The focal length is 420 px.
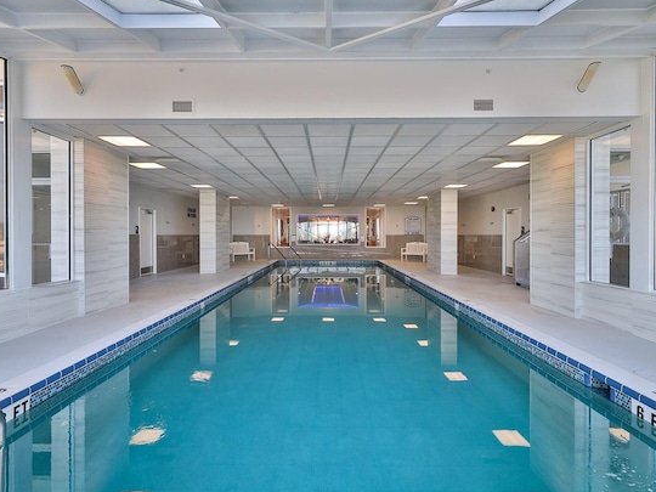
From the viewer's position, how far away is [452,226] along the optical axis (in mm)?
11674

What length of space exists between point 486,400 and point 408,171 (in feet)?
18.5

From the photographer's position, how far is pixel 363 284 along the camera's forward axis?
35.4 ft

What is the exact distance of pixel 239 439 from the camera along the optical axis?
8.89ft

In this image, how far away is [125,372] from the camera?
13.0 feet

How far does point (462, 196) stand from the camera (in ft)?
46.8

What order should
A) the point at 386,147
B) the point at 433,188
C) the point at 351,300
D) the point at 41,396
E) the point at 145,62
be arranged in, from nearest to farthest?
the point at 41,396 < the point at 145,62 < the point at 386,147 < the point at 351,300 < the point at 433,188

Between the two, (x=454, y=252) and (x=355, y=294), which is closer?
(x=355, y=294)

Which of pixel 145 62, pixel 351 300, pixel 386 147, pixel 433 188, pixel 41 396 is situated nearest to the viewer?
pixel 41 396

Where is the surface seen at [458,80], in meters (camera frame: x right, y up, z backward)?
(1.41, 1.78, -4.60)

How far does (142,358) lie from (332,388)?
83.0 inches

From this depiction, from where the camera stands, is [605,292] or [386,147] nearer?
[605,292]

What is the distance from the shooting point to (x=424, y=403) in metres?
3.34

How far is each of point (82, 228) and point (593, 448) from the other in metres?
5.72

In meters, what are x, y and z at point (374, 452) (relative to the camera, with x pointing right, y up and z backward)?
(0.28, -1.26, -2.57)

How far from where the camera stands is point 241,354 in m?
4.64

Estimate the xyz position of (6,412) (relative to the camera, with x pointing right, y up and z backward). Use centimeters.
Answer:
(-211, -109, -272)

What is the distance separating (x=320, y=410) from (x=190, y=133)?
12.3 feet

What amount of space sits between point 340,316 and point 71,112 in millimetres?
4556

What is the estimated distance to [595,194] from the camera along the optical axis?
550 centimetres

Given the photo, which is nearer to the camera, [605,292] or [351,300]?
[605,292]

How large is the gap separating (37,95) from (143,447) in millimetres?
4027

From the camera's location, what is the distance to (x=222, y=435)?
2762 millimetres
